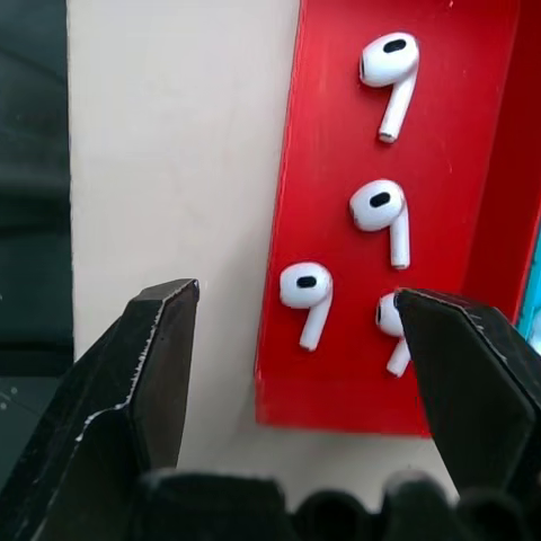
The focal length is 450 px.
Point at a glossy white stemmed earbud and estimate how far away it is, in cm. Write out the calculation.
Position in the image: (389, 61)
Endpoints: (389, 34), (389, 142)
Span in the image = 142 - 34 = 108 px
Physical span ≈ 3.2 cm
Depth = focal length · physical span / span in the image = 450 · 3.2 / 108 = 13.3 cm
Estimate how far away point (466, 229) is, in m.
0.154
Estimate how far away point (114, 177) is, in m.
0.148
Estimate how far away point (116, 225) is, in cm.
15.0
